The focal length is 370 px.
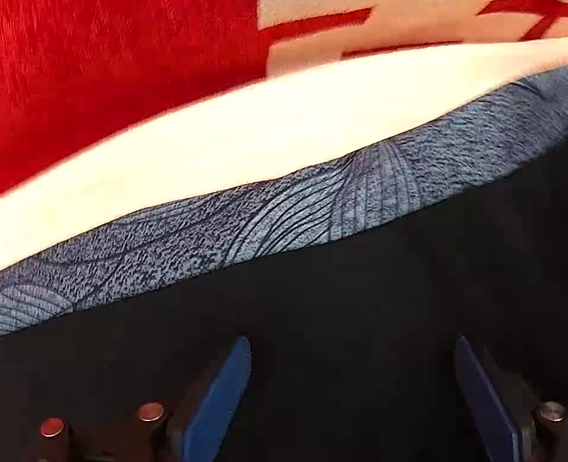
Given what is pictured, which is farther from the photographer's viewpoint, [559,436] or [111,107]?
[111,107]

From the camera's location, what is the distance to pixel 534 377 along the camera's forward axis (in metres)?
0.10

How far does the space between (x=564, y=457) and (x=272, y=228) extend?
0.13 metres

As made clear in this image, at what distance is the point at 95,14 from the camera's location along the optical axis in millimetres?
144

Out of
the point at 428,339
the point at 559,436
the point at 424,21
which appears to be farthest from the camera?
the point at 424,21

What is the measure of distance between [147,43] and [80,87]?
4.8cm

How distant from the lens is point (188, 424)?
7.9 centimetres

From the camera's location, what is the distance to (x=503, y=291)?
0.13m

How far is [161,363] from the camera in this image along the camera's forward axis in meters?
0.14

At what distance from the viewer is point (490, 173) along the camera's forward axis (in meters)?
0.14

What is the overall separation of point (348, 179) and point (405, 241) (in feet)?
0.12

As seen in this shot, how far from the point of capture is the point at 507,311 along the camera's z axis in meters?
0.12

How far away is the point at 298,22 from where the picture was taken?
17.4cm

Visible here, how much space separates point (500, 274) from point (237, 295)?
0.11 m

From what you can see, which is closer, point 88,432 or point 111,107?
point 88,432

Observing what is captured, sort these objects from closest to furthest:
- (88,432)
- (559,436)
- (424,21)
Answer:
(559,436), (88,432), (424,21)

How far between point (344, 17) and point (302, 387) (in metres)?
0.18

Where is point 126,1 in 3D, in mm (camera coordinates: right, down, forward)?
(-84, -111, 143)

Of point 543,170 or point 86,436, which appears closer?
point 86,436

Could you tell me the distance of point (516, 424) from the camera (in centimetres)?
6.4

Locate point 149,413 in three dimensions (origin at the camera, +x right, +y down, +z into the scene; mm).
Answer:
(-38, 47, 84)

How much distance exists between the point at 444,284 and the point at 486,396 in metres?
0.06

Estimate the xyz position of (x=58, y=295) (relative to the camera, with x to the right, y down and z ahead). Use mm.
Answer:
(-114, 30, 154)
